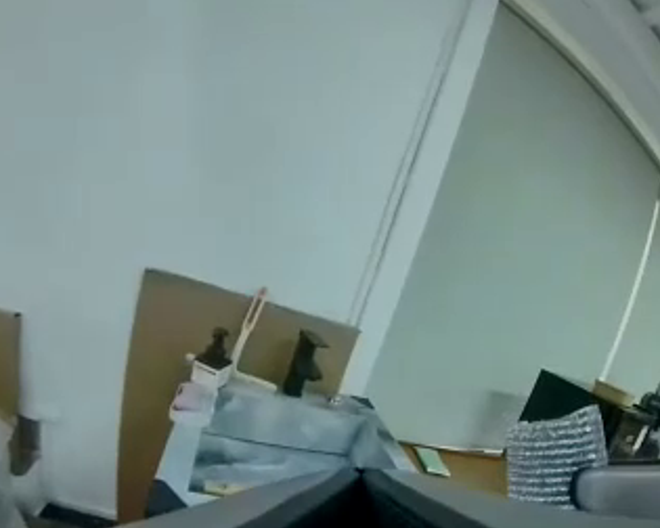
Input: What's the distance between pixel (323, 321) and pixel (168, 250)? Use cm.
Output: ~46.4 centimeters
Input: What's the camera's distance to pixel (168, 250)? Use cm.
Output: Around 80.0 centimeters.
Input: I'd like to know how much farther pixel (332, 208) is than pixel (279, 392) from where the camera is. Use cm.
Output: Depth difference is 12.8 centimeters.
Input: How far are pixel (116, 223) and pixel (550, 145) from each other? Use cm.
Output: Looks like 173.5 centimeters.
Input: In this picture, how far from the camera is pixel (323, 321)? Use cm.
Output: It's 88.8 centimeters away.
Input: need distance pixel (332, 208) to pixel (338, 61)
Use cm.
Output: They're about 44.1 centimeters apart.
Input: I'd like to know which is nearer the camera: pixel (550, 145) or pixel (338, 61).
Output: Pixel (338, 61) sits closer.
